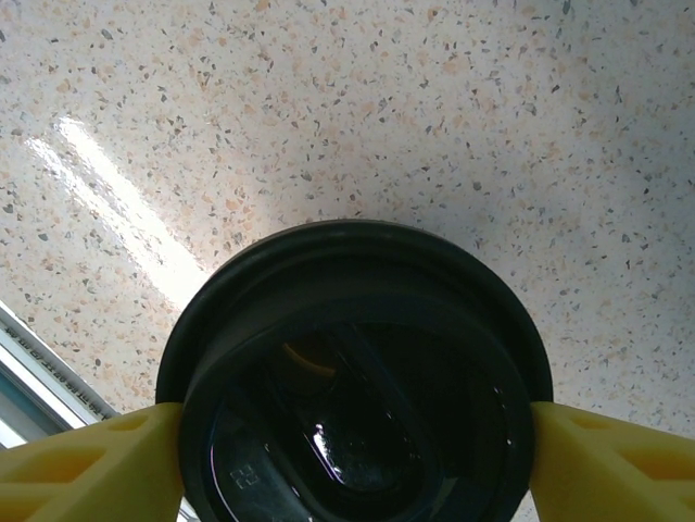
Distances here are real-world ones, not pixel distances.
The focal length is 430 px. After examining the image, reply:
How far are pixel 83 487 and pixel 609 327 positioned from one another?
8.11 inches

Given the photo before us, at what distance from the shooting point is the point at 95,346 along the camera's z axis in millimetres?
185

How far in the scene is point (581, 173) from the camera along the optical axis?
176 mm

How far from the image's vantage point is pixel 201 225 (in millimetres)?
175

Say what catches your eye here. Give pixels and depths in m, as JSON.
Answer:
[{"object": "takeout coffee", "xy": [358, 314], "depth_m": 0.076}]

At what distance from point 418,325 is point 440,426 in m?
0.03

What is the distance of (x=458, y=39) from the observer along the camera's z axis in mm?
163

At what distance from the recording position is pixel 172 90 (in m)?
0.16

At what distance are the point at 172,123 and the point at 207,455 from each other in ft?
0.43

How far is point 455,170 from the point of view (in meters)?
0.17

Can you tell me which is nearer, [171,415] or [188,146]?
[171,415]

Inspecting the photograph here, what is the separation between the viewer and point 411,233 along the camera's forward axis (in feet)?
0.29

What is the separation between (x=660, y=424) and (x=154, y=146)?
0.26 m

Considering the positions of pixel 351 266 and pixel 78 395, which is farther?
pixel 78 395

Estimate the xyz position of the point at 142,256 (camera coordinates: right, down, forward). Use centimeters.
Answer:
(-8.6, -0.4, 17.7)

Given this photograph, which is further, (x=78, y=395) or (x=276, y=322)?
(x=78, y=395)

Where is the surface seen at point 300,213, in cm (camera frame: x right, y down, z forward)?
(-2.0, -2.1, 17.6)

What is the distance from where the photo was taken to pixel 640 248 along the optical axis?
0.18 meters
